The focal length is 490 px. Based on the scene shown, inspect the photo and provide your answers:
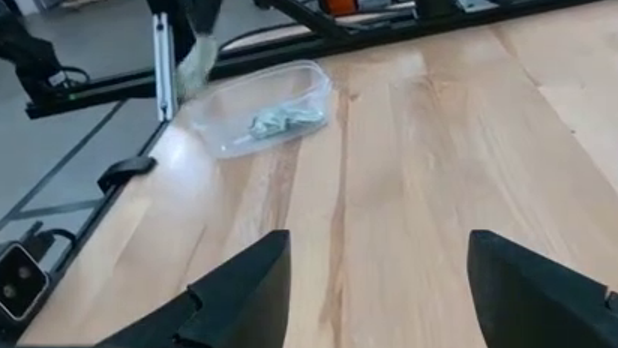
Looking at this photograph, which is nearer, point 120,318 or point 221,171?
point 120,318

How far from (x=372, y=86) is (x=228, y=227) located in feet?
0.81

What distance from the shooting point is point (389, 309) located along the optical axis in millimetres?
283

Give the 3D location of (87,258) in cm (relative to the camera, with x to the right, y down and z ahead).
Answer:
(-18.2, 7.0, 40.8)

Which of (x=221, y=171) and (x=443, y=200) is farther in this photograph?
(x=221, y=171)

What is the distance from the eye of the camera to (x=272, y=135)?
505 mm

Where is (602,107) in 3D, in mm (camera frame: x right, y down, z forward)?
(247, -56, 394)

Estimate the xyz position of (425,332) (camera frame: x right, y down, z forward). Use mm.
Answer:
(64, 87, 264)

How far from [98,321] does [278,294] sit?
297 mm

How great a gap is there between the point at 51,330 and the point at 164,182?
0.578 feet

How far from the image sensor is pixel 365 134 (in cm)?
46.1

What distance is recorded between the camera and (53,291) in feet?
1.26

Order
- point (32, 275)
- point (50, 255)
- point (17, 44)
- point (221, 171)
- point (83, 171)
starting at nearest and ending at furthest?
1. point (32, 275)
2. point (50, 255)
3. point (221, 171)
4. point (17, 44)
5. point (83, 171)

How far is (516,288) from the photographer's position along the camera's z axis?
0.08m

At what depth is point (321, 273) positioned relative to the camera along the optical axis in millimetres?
322

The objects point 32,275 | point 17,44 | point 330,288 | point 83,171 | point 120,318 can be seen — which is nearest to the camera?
point 330,288

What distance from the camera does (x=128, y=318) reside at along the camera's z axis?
33.5cm

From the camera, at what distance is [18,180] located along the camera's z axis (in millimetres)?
2823

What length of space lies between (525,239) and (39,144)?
3.47m

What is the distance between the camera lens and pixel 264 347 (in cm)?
8.2

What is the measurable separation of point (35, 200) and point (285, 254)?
2845mm

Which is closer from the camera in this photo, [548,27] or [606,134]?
[606,134]

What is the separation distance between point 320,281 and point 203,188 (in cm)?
18.3
